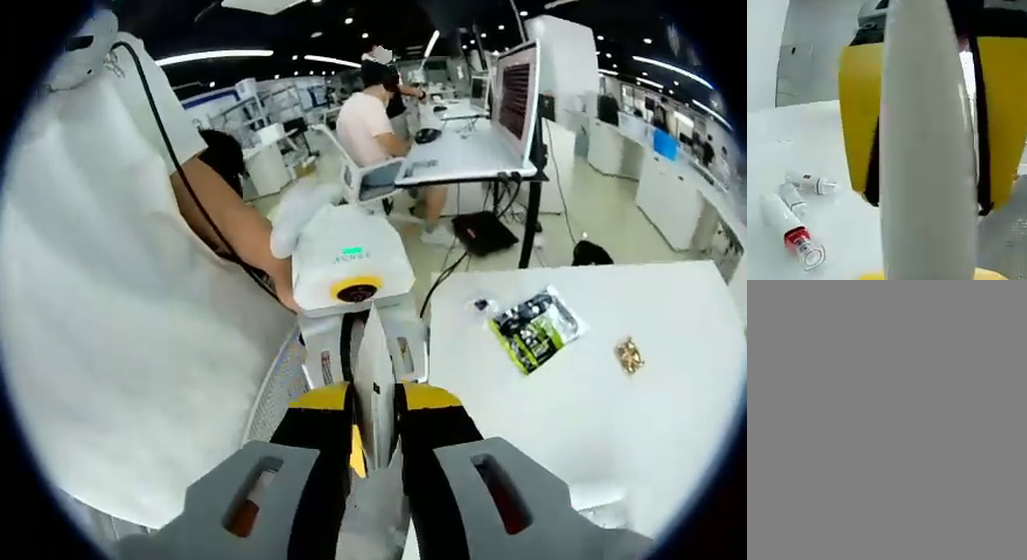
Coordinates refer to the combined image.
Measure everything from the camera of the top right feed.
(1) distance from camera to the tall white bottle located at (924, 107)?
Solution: I'd estimate 0.045 metres.
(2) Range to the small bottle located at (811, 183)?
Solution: About 0.440 metres.
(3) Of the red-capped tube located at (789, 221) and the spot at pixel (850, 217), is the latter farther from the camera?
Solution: yes
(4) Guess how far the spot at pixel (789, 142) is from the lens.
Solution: Approximately 0.723 metres.
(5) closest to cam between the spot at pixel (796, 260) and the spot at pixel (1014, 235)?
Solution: The spot at pixel (1014, 235) is closest.
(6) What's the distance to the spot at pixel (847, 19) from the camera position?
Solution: 2.821 metres from the camera.
